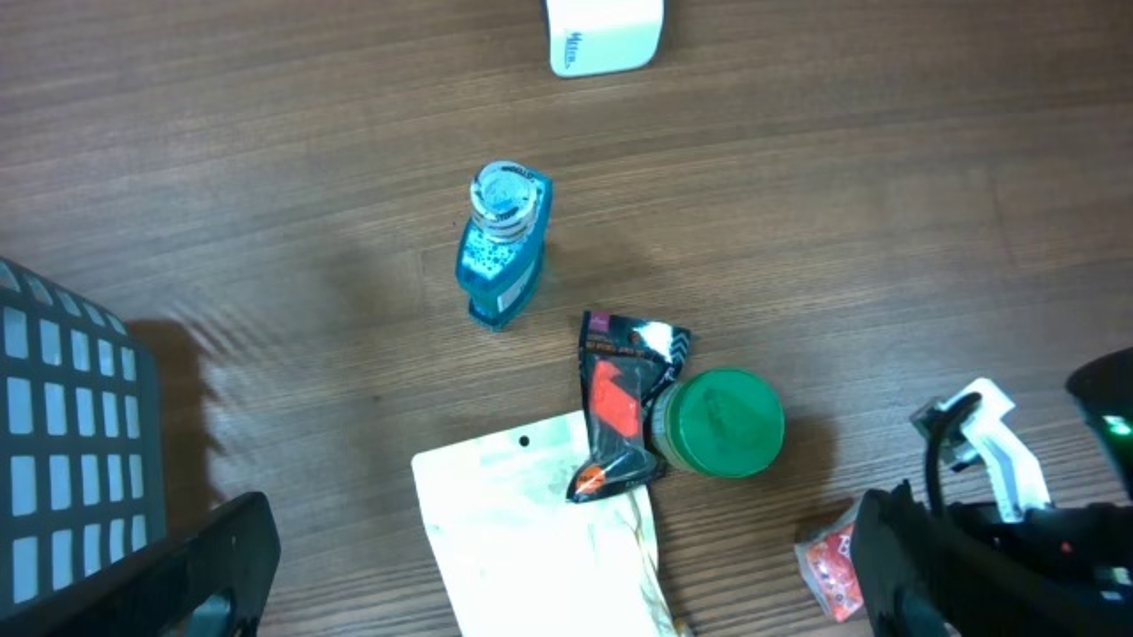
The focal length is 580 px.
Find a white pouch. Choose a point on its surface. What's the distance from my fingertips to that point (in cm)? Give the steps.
Where the fingertips would meet: pixel (561, 522), depth ≈ 9.5 cm
White pouch: pixel (544, 558), depth ≈ 37.0 cm
Forward = object depth − fingertip depth = 37.0 − 9.5 = 27.5 cm
Right of the fingertips ≈ -1.4 cm
Down from the fingertips ≈ 12.0 cm
Distance = √(forward² + right² + down²) = √(27.5² + (-1.4)² + 12.0²) = 30.0 cm
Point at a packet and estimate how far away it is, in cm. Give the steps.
Pixel: (631, 347)
Opposite edges: (609, 496), (638, 318)
Size in pixels = √((638 − 609)² + (496 − 318)²) = 180 px
Actual size ≈ 12.8 cm
Distance from the camera = focal length × actual size ÷ size in pixels = 580 × 12.8 ÷ 180 = 41.2 cm
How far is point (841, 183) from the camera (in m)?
0.477
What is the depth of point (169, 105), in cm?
45.2
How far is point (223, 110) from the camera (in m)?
0.455
